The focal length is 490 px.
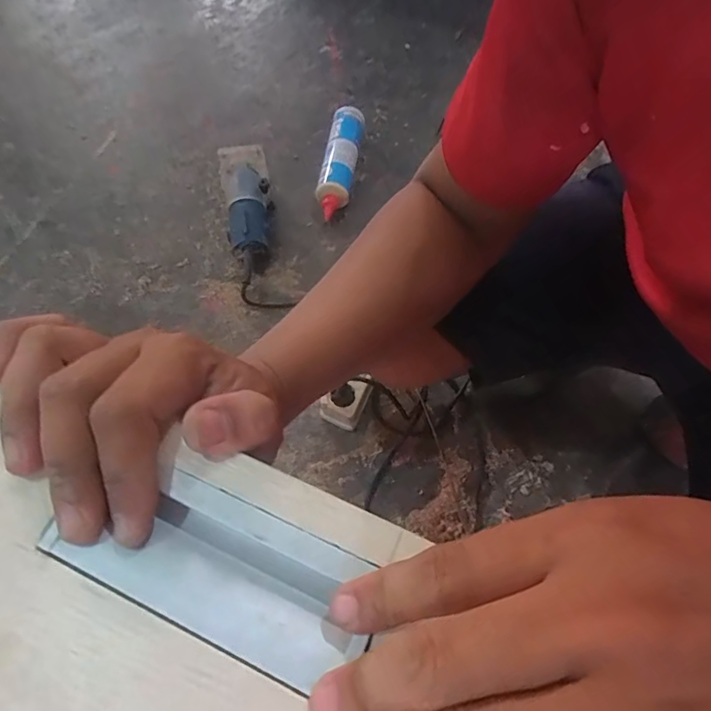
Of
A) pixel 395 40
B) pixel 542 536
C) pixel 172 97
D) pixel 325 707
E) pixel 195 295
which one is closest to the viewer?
pixel 542 536

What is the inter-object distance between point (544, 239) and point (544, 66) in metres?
0.208

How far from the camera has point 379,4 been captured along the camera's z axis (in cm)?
124.9

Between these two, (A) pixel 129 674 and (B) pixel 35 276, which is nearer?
(A) pixel 129 674

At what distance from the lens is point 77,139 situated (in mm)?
1073

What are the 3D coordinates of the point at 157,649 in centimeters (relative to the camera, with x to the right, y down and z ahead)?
(-7.0, 10.3, 17.3)

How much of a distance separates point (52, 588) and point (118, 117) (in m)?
1.159

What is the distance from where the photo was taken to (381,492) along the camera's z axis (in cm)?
73.5

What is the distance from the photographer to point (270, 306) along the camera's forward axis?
34.38 inches

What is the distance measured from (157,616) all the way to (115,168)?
1.055 m

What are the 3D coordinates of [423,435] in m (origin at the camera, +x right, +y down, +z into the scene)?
(0.107, 0.126, 0.773)

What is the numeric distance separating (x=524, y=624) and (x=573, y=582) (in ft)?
0.053

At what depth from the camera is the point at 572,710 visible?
0.111 metres

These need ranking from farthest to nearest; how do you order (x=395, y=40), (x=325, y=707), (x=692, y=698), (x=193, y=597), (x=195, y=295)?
(x=395, y=40), (x=195, y=295), (x=193, y=597), (x=325, y=707), (x=692, y=698)

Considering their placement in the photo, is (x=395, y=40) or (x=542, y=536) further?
(x=395, y=40)

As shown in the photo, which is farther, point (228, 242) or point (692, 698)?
point (228, 242)

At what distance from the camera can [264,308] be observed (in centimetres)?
87.1

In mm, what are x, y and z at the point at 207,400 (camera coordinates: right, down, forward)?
(-59, 18, 198)

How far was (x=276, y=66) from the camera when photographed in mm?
1156

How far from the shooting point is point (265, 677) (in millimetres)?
170

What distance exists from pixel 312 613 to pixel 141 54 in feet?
4.600

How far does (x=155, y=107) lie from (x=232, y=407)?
1.100 metres

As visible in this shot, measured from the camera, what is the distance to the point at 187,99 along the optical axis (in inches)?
42.83
